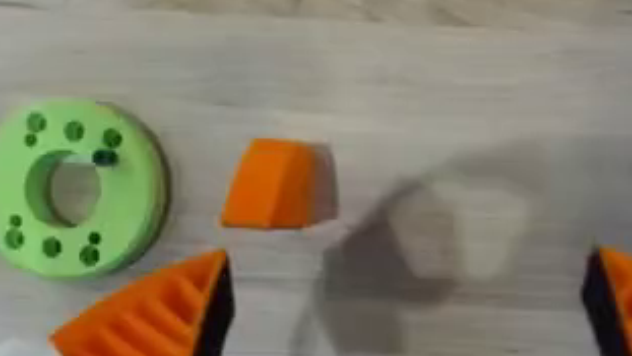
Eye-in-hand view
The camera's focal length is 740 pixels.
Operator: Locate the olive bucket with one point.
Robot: Olive bucket not visible.
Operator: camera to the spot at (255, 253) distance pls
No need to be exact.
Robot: About 15 inches.
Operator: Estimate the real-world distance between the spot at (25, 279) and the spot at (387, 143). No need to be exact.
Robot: About 8 inches.
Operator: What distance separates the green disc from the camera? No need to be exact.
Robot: About 16 inches.
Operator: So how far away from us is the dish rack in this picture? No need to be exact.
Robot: No dish rack in this image.
